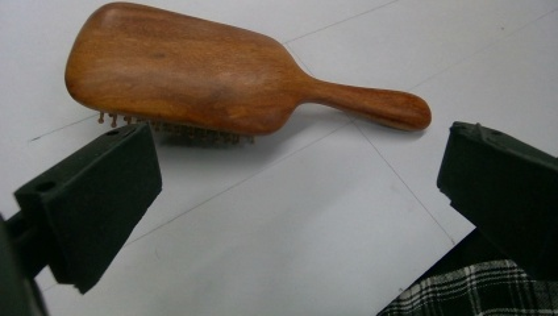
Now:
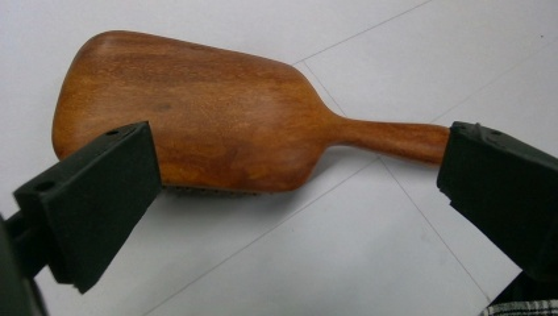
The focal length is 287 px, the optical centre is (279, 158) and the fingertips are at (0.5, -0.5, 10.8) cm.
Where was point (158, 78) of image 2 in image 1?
[155, 34]
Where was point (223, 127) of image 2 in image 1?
[208, 74]
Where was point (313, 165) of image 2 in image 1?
[288, 113]
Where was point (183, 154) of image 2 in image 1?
[173, 93]
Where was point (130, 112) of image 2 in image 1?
[131, 57]
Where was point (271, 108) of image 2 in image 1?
[251, 64]
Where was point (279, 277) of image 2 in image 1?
[258, 215]
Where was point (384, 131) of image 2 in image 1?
[353, 91]
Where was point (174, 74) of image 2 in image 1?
[169, 33]
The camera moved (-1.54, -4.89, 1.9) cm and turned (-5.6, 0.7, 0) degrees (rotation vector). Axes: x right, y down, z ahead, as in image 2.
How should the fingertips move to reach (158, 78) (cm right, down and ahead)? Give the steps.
Match in image 1: (155, 34)
Lens distortion: small
Without the rotation = (155, 34) rotated by (5.6, -0.7, 0) degrees = (145, -2)
Parallax in y = -2 - 78 = -80 px
Pixels from centre = -2 - 158 = -160 px
Depth = (focal length * move down - pixels from centre * move ahead) / parallax = (287 * (-4.89) - (-160) * 1.9) / (-80) = (-1403.43 - (-304)) / (-80) = -1099.43 / (-80) = 13.7 cm
Right of the camera = (x - centre x) * depth / focal length = (158 - 279) * 13.7 / 287 = -5.8 cm
Down from the camera = (y - centre y) * depth / focal length = (78 - 158) * 13.7 / 287 = -3.8 cm
Offset = (right, down, depth) - fingertips = (-5.8, -3.8, 13.7) - (0.5, -0.5, 10.8) = (-6.3, -3.3, 2.9) cm
Between the fingers? no
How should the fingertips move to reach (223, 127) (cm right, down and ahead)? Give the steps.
Match in image 1: (208, 74)
Lens distortion: small
Without the rotation = (208, 74) rotated by (5.6, -0.7, 0) degrees = (202, 42)
Parallax in y = 42 - 127 = -85 px
Pixels from centre = 42 - 158 = -116 px
Depth = (focal length * move down - pixels from centre * move ahead) / parallax = (287 * (-4.89) - (-116) * 1.9) / (-85) = (-1403.43 - (-220.4)) / (-85) = -1183.03 / (-85) = 13.9 cm
Right of the camera = (x - centre x) * depth / focal length = (223 - 279) * 13.9 / 287 = -2.7 cm
Down from the camera = (y - centre y) * depth / focal length = (127 - 158) * 13.9 / 287 = -1.5 cm
Offset = (right, down, depth) - fingertips = (-2.7, -1.5, 13.9) - (0.5, -0.5, 10.8) = (-3.2, -1.0, 3.1) cm
Between the fingers? no
